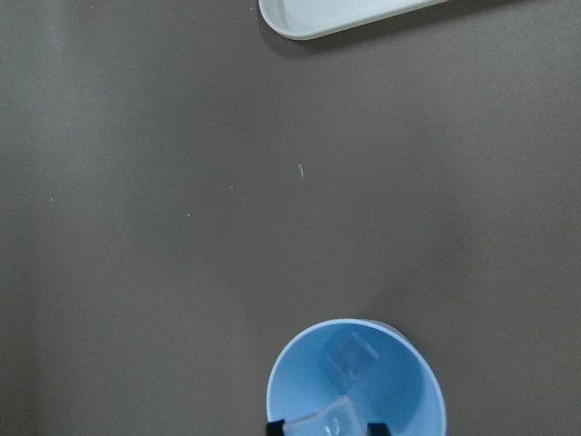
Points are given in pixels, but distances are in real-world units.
Q1. Checking: how far is point (206, 223) from point (261, 58)? Spell it out.
A1. thirteen centimetres

Q2. How far away from the viewer does point (261, 58) sit? Spell it out.
A2. thirty centimetres

Q3. Tell me the distance between the camera and point (213, 303). Spell it out.
A3. twenty-nine centimetres

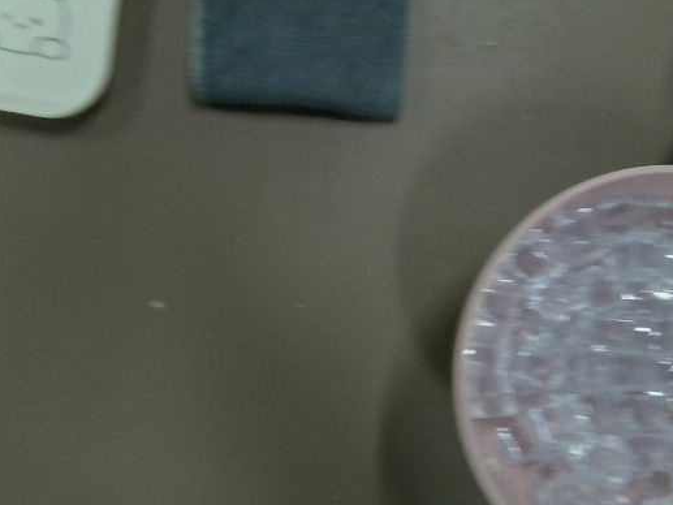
Q4. Checking: how far is point (329, 194) from point (55, 431)? Spell it out.
A4. twenty-two centimetres

Q5. How far away from the viewer does point (585, 155) sit? Spell it out.
A5. thirty-six centimetres

Q6. Tell me the distance between the camera and point (305, 414). Spell it out.
A6. thirty-six centimetres

